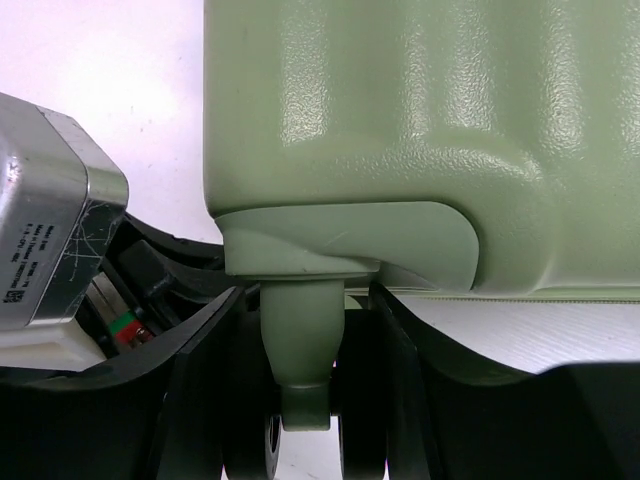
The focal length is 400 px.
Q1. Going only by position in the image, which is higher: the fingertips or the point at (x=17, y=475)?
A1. The fingertips.

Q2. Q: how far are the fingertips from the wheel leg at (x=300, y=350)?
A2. 5.0 centimeters.

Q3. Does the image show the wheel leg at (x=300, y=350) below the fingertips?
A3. Yes.

